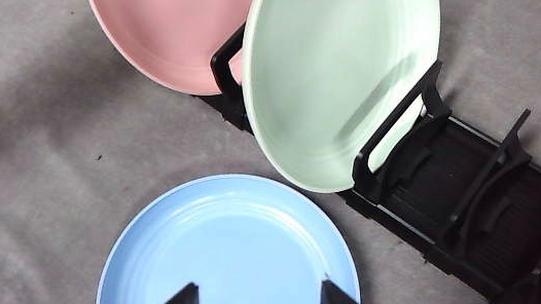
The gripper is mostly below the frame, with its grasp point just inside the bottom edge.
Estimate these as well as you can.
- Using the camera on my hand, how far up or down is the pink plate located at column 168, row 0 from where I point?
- 77 millimetres up.
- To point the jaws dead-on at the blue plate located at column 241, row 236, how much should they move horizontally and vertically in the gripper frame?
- 14 millimetres to the left, 108 millimetres down.
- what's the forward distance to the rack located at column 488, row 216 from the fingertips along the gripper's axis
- 226 millimetres.
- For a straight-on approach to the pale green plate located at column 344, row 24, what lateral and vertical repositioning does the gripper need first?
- 65 millimetres to the right, 60 millimetres up.
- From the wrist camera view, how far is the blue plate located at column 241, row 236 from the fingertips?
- 265 millimetres.
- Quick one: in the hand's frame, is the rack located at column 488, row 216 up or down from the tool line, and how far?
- 81 millimetres down.
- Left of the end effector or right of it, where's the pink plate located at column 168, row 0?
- Left.
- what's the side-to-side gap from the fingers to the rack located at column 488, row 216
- 180 millimetres to the right.
